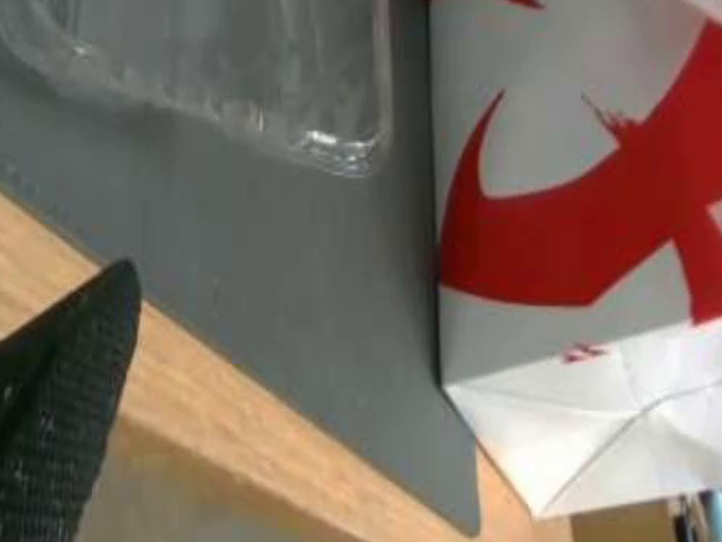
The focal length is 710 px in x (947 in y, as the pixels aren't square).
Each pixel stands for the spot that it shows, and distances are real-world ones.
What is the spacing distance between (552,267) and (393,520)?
0.133 metres

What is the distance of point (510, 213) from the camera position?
39.5 centimetres

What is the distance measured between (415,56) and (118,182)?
302 millimetres

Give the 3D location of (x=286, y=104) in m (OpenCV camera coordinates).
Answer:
(-0.031, -0.052, 0.289)

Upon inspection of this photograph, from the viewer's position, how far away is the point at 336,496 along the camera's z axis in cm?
27.9

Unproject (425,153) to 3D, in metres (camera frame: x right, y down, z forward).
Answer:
(0.042, -0.057, 0.450)

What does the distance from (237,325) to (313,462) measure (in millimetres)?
55

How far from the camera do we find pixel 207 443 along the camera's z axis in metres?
0.214

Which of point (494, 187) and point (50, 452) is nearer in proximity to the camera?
point (50, 452)

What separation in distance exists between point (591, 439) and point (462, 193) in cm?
14.1

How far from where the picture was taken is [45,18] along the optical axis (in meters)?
0.180

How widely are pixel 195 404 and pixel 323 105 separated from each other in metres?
0.141

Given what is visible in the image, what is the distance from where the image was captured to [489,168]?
1.349 ft

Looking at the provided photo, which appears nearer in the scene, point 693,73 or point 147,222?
point 147,222

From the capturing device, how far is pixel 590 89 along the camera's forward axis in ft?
1.284

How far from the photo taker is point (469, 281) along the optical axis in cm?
39.5

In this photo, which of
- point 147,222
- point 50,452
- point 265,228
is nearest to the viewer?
point 50,452

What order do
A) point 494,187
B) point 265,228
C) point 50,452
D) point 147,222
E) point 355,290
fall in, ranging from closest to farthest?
1. point 50,452
2. point 147,222
3. point 265,228
4. point 355,290
5. point 494,187

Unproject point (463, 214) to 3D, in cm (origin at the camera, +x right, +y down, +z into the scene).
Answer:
(6.0, -2.5, 41.2)

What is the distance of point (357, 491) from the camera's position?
0.294m

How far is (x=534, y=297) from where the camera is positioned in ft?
1.228

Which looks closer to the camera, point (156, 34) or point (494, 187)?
point (156, 34)

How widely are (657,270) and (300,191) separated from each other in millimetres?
183
